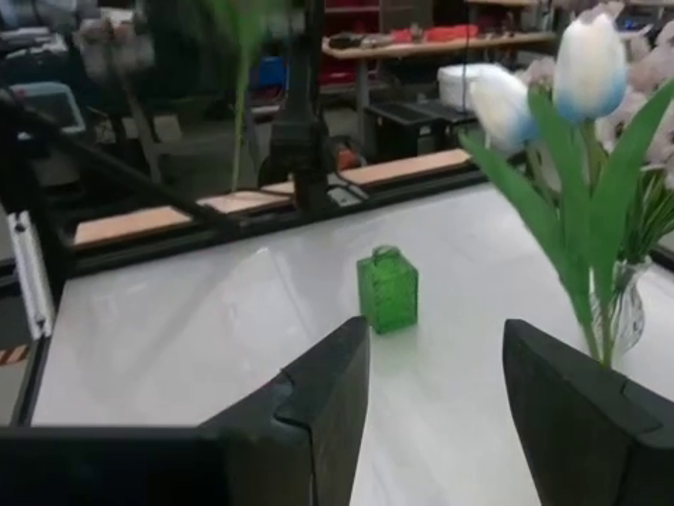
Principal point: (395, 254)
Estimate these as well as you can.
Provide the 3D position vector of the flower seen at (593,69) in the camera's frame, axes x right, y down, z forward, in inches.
(3.5, -3.3, 8.1)

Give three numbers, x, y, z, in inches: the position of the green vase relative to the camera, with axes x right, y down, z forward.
(-0.4, 0.7, 18.7)

